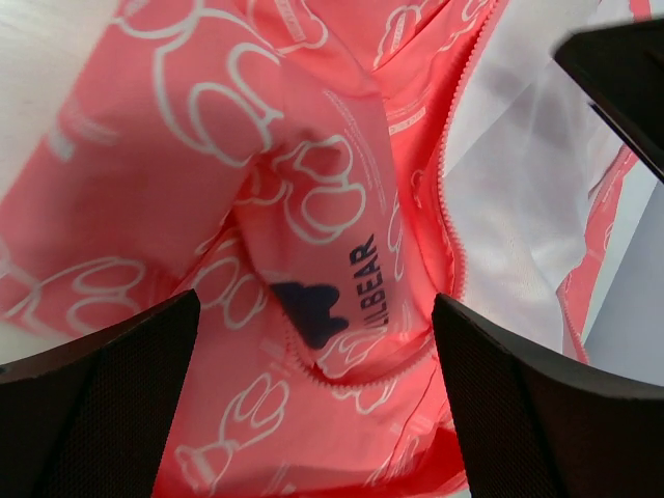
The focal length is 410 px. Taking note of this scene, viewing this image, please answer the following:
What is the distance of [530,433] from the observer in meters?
0.075

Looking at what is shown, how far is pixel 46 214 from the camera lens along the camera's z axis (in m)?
0.108

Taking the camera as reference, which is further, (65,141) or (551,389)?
(65,141)

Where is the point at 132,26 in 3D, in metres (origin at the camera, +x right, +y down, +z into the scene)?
(-0.050, -0.057, 0.102)

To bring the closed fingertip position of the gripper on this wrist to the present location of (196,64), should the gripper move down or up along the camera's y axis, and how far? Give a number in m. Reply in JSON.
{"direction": "up", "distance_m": 0.066}

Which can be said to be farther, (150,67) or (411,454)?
(411,454)

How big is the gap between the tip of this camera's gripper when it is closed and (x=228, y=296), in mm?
35

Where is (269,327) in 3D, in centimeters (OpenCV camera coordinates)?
(-2.7, 3.3, 17.9)

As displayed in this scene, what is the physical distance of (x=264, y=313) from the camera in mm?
174

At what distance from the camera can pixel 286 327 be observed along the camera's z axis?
0.182 m

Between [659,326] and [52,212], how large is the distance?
0.736 meters

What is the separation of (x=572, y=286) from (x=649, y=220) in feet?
1.090

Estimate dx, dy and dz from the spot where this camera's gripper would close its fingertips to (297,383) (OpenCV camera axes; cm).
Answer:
(-1.1, 4.7, 5.1)

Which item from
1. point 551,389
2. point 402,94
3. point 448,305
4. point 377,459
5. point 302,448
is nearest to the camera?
point 551,389

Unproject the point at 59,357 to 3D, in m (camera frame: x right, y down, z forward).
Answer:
(-0.057, 0.022, 0.085)

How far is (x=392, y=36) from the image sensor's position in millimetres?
169

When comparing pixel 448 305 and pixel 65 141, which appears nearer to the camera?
pixel 65 141

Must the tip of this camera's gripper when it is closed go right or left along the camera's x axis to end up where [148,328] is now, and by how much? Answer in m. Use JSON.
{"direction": "left", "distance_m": 0.043}

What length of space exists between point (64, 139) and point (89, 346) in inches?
2.06

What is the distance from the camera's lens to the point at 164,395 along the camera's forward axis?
118mm

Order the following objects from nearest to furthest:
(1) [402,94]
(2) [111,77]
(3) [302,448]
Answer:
(2) [111,77], (1) [402,94], (3) [302,448]

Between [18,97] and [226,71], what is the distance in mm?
61

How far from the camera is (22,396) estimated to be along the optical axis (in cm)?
6.4

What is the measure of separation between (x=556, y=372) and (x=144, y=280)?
118 millimetres

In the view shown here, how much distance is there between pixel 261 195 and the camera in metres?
0.137

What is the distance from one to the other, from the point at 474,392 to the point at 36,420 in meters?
0.094

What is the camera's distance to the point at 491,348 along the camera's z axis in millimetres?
94
